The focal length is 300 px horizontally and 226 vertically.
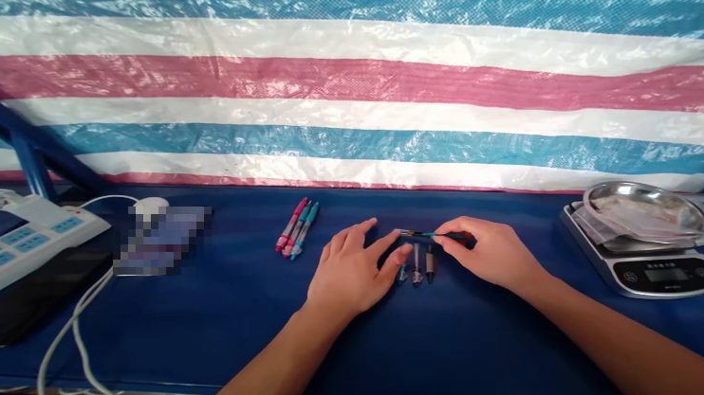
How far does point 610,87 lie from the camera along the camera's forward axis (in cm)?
34.1

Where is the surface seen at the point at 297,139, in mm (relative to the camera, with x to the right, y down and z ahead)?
(-87, -132, 544)

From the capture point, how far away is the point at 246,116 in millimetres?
532

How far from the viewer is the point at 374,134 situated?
501 millimetres

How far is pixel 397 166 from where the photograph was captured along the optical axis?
1.737ft

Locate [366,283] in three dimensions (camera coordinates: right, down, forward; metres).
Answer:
(0.019, 0.133, 0.343)

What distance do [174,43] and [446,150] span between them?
423 millimetres

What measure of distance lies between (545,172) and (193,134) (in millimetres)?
614

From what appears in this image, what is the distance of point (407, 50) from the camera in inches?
15.00

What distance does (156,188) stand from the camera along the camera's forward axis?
0.676 m

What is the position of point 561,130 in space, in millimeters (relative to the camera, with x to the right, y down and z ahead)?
(323, -137, 410)

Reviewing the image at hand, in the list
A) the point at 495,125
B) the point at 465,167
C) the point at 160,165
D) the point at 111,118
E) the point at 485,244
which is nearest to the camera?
the point at 485,244

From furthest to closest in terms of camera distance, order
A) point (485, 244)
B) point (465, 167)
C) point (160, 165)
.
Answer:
1. point (160, 165)
2. point (465, 167)
3. point (485, 244)

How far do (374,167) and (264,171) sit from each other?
0.696 feet

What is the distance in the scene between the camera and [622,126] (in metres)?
0.378

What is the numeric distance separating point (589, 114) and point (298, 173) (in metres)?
0.497

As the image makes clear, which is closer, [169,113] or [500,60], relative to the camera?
[500,60]

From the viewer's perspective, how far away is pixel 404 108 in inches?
17.97

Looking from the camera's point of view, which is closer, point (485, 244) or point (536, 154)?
point (485, 244)

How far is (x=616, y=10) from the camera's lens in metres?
0.277

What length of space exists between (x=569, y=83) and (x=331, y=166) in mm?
404

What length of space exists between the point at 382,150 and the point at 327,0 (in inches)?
10.28

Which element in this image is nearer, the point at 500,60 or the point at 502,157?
the point at 500,60
